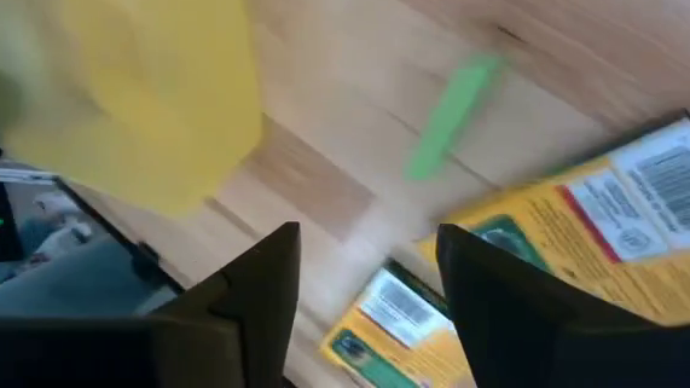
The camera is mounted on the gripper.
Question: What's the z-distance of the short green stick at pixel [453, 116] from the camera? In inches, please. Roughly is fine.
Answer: 7

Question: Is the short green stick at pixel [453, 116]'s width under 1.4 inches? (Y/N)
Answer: Y

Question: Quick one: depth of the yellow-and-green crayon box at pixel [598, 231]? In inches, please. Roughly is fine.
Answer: 6

